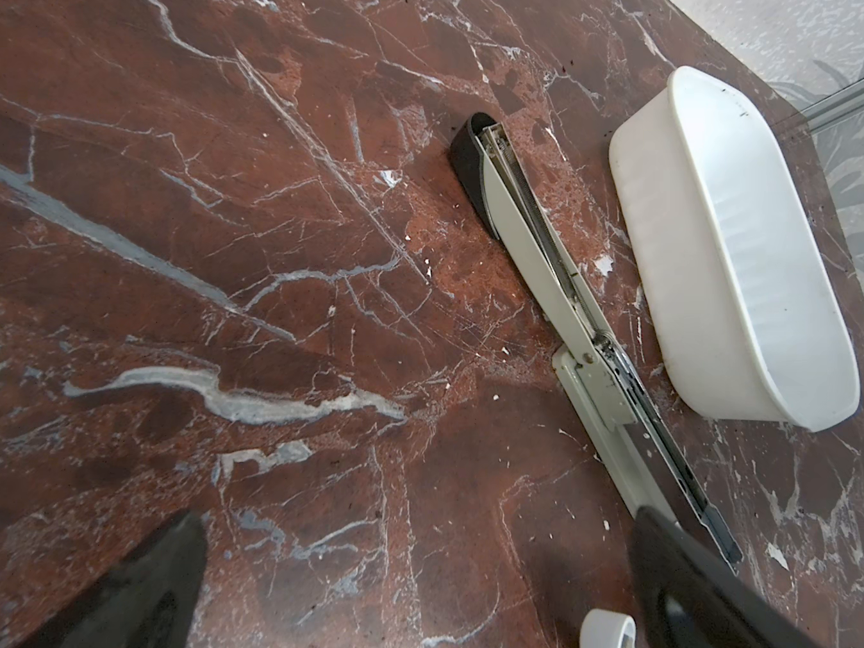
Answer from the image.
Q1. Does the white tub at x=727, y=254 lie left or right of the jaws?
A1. right

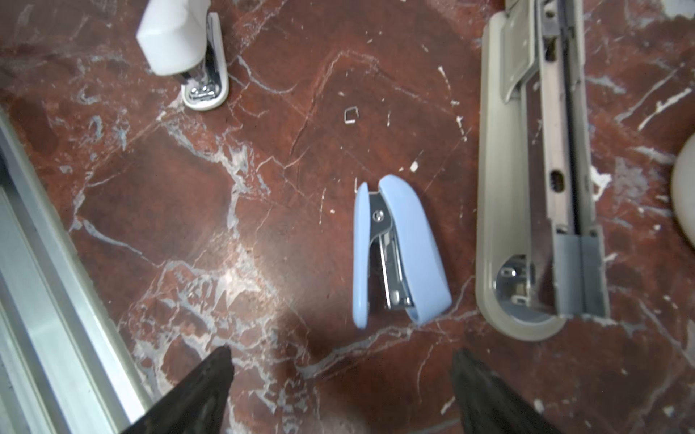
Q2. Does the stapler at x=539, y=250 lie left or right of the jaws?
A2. right

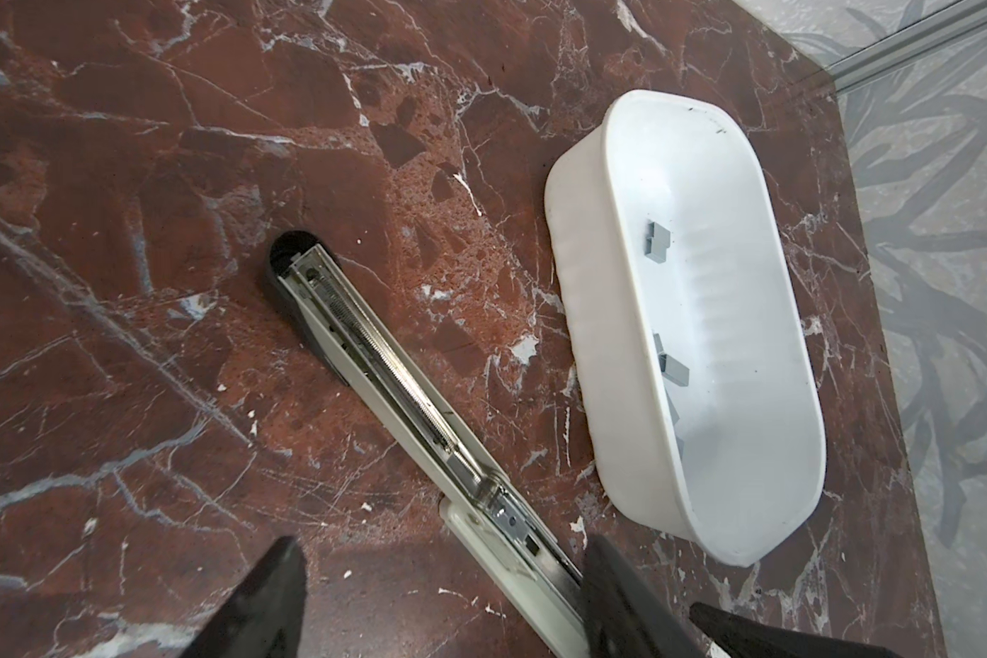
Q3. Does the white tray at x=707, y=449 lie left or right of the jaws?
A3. right

